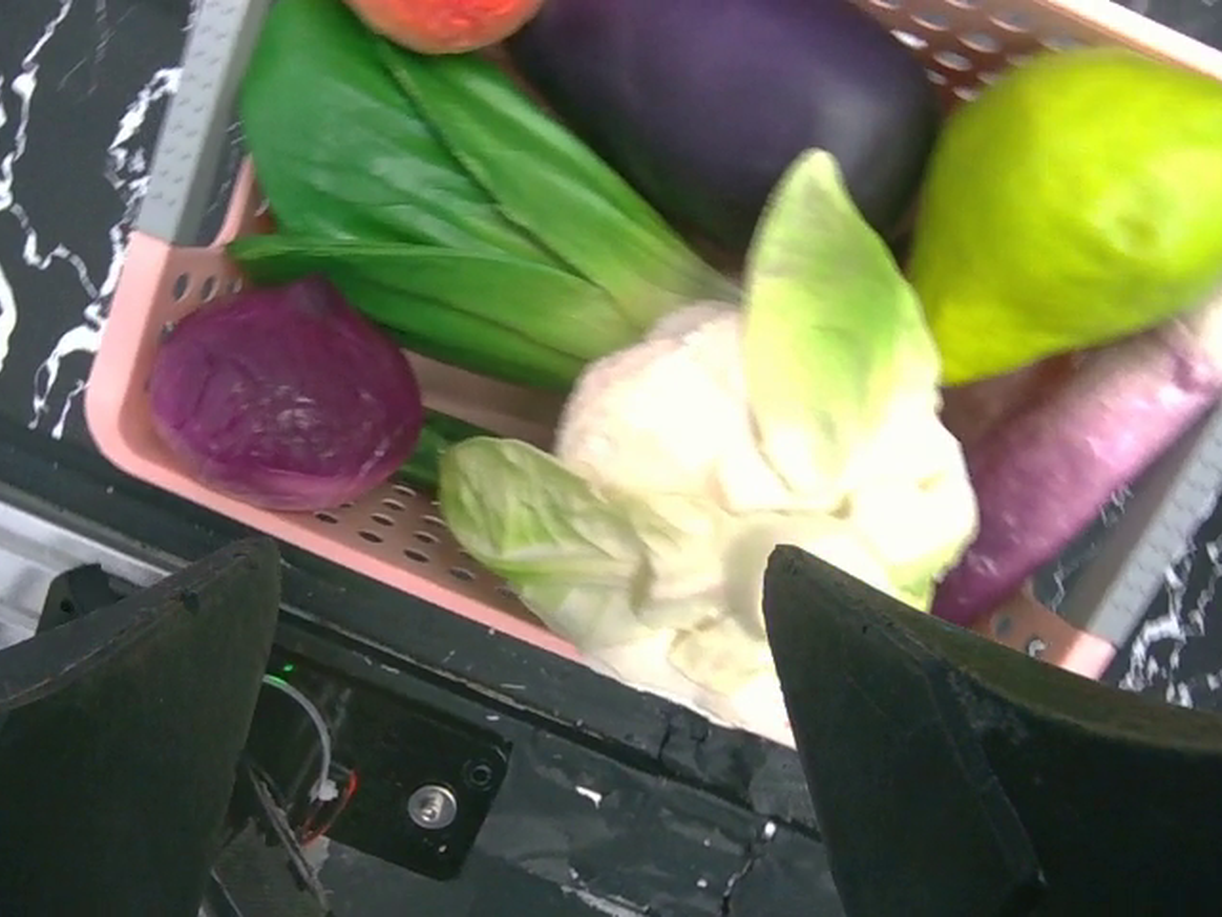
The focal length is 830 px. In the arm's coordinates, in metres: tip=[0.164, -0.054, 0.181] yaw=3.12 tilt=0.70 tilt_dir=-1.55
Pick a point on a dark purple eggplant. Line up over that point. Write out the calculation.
Dark purple eggplant: at (697, 86)
Spot straight below the gripper: (527, 501)
Gap right in the picture ≈ 0.044 m
Gap up in the picture ≈ 0.104 m
Picture right, in the arm's axes = (cos(yaw), sin(yaw)) = (cos(3.12), sin(3.12)) = (-1.000, 0.022)
Picture up, in the arm's axes = (-sin(yaw), cos(yaw)) = (-0.022, -1.000)
Move = gap right × picture right + gap up × picture up = 0.044 × (-1.000, 0.022) + 0.104 × (-0.022, -1.000) = (-0.046, -0.103) m
New position = tip + move = (0.164, -0.054) + (-0.046, -0.103) = (0.118, -0.157) m
Distance to move = √((-0.046)² + (-0.103)²) = 0.113 m
Lined up to begin with (within 0.02 m)? 0.113 ≥ 0.02, so no
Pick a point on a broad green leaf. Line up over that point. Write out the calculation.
Broad green leaf: at (839, 354)
Spot straight below the gripper: (527, 501)
Gap right in the picture ≈ 0.067 m
Gap up in the picture ≈ 0.035 m
Picture right, in the arm's axes = (cos(yaw), sin(yaw)) = (cos(3.12), sin(3.12)) = (-1.000, 0.022)
Picture up, in the arm's axes = (-sin(yaw), cos(yaw)) = (-0.022, -1.000)
Move = gap right × picture right + gap up × picture up = 0.067 × (-1.000, 0.022) + 0.035 × (-0.022, -1.000) = (-0.068, -0.034) m
New position = tip + move = (0.164, -0.054) + (-0.068, -0.034) = (0.096, -0.088) m
Distance to move = √((-0.068)² + (-0.034)²) = 0.076 m
Lined up to begin with (within 0.02 m)? 0.076 ≥ 0.02, so no
